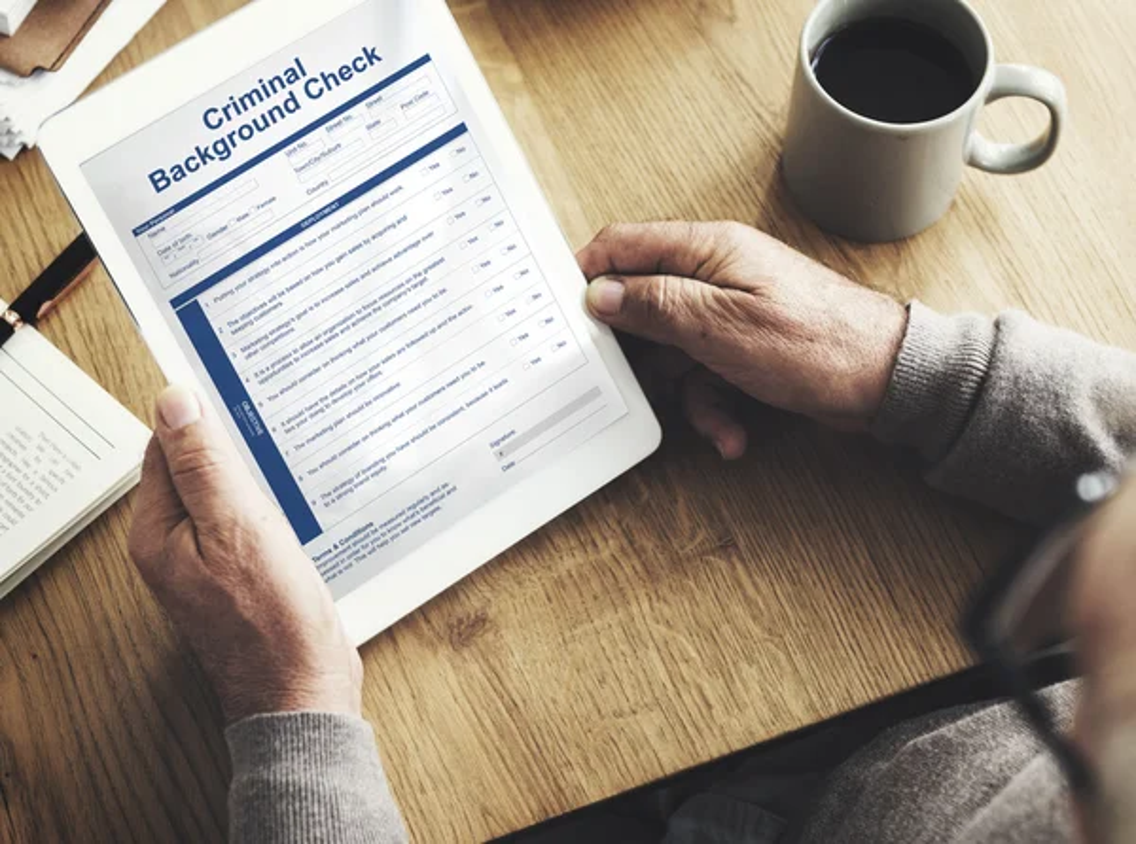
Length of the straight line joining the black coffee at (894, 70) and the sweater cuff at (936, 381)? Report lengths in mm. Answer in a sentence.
The distance is about 133 mm.
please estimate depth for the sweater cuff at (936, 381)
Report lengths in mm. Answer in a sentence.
The camera is 701 mm from the sweater cuff at (936, 381).
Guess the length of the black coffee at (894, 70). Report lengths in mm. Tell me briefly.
Estimated 70 mm.
